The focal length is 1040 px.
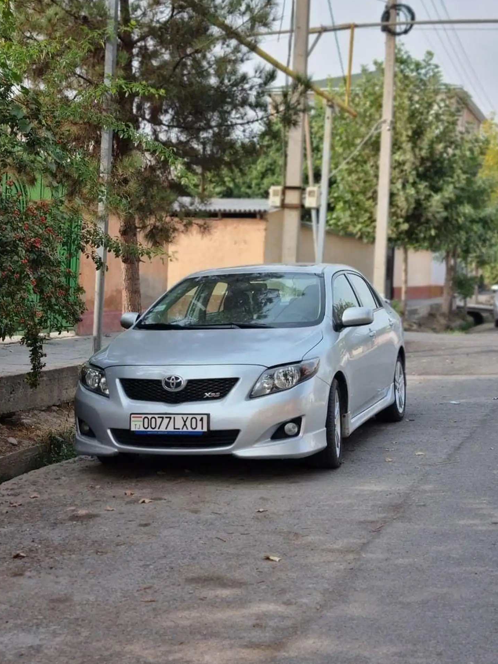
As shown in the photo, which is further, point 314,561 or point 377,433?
point 377,433

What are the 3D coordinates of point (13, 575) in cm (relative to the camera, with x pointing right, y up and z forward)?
(-116, -120, 510)

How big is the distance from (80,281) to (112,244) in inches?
269

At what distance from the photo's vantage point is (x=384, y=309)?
10062 millimetres

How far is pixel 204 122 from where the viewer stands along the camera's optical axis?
12148 mm

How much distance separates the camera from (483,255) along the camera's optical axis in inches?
1433

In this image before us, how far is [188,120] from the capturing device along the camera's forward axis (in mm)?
12148

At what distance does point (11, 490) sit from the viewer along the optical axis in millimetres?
7040

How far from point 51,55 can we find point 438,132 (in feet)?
65.4

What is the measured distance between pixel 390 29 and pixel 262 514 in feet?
57.2

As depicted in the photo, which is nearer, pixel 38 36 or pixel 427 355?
pixel 38 36

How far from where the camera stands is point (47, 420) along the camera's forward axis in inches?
356

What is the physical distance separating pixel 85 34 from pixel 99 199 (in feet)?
10.2

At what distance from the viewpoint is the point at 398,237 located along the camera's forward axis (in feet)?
95.4

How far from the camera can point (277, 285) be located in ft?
27.7

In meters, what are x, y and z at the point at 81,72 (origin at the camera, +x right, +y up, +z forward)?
(-1.94, 3.01, 12.08)

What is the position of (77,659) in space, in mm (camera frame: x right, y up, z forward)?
(-659, -1256, 3967)

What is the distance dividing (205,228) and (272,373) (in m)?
6.50

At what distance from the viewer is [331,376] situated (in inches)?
292

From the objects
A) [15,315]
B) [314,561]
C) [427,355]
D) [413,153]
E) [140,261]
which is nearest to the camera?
[314,561]

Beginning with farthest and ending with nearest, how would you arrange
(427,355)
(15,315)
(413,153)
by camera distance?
(413,153), (427,355), (15,315)

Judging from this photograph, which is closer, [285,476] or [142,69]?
[285,476]

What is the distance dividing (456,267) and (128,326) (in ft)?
97.7
